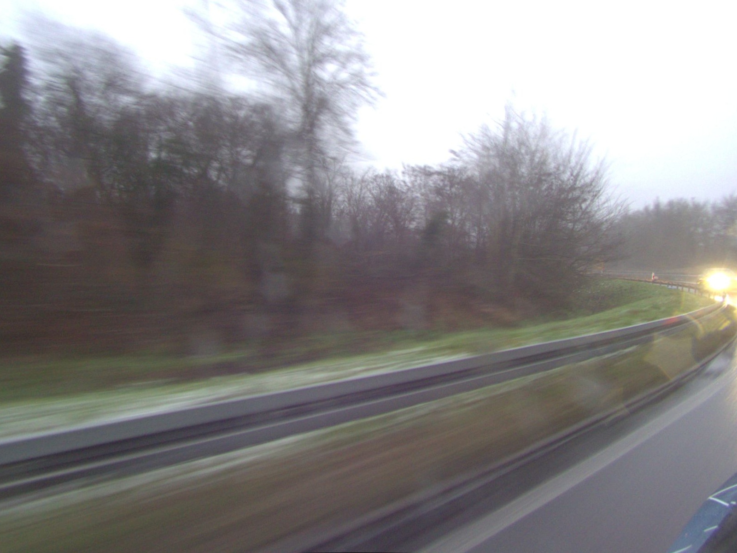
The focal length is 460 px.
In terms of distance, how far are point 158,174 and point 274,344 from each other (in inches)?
306

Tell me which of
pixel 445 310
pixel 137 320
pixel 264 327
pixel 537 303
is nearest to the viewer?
pixel 137 320

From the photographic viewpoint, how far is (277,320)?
1166 centimetres

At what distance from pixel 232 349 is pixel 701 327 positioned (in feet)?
35.4

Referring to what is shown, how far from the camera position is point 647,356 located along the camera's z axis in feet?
24.3

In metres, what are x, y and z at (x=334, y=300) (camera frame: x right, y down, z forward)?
(-1.02, 0.70, 13.76)

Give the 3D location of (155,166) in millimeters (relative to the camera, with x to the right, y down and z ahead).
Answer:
(-7038, -3493, 14908)

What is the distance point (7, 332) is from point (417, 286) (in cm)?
1222

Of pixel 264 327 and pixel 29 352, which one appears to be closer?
pixel 29 352

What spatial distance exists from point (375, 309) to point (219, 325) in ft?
17.5

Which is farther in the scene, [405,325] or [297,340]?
[405,325]

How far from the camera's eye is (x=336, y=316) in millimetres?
13109

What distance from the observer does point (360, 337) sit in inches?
498

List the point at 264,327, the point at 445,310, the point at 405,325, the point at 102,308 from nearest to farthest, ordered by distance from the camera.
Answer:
the point at 102,308 → the point at 264,327 → the point at 405,325 → the point at 445,310

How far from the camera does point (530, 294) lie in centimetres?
2348

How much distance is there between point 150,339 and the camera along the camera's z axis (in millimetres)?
9559

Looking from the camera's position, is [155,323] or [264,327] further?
[264,327]

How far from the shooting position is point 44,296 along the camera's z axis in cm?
879

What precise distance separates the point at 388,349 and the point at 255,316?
4002 mm

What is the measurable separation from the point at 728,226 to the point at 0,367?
9704 cm

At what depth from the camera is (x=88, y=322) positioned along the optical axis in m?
9.02

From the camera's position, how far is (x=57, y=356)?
8.33m

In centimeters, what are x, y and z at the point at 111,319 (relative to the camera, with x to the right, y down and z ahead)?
(-518, 83, 909)
